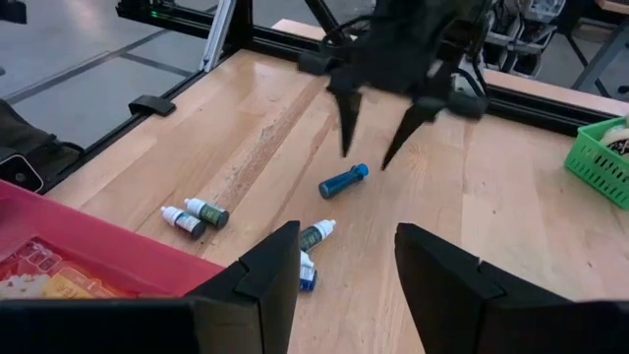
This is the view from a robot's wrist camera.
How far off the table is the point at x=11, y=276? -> It's 36 mm up.
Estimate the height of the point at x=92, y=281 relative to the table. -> It's 35 mm up.
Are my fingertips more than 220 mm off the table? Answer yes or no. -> no
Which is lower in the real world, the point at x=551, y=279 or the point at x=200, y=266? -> It's the point at x=551, y=279.
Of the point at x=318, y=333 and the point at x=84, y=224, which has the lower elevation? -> It's the point at x=318, y=333.
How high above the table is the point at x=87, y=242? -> Its height is 39 mm.
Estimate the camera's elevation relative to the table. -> The camera is at 268 mm.
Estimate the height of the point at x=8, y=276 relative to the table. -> Its height is 36 mm.
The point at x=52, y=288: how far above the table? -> It's 37 mm up.
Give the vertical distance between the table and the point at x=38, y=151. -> It's 36 mm up.
